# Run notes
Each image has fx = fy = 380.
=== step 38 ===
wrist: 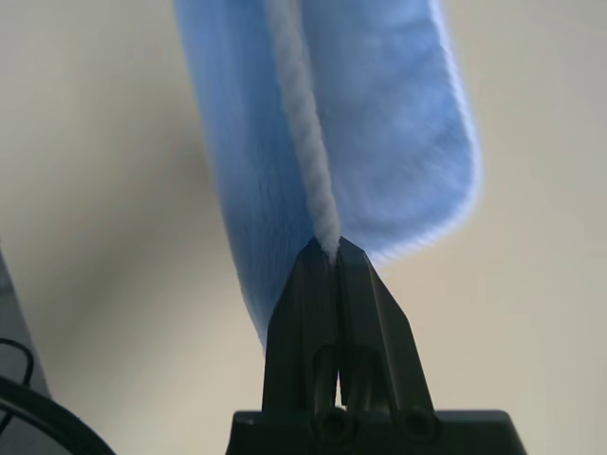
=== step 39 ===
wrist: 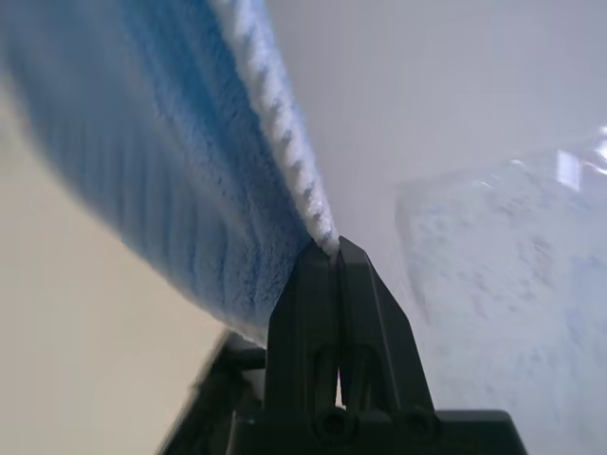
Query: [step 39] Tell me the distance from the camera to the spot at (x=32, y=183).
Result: 28.0 cm
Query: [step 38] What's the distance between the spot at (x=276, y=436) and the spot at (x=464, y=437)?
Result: 3.2 cm
